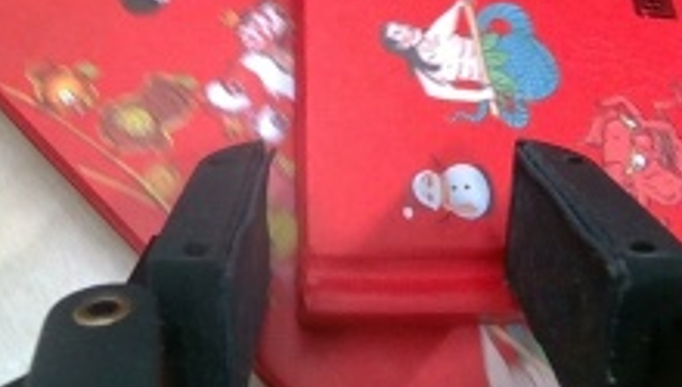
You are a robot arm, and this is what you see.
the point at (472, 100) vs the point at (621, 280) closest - The point at (621, 280).
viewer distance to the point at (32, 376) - 5.8 cm.
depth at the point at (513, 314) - 10.1 cm.
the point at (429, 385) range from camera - 11.2 cm.
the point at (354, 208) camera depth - 11.2 cm.
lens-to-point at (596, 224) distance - 7.5 cm.
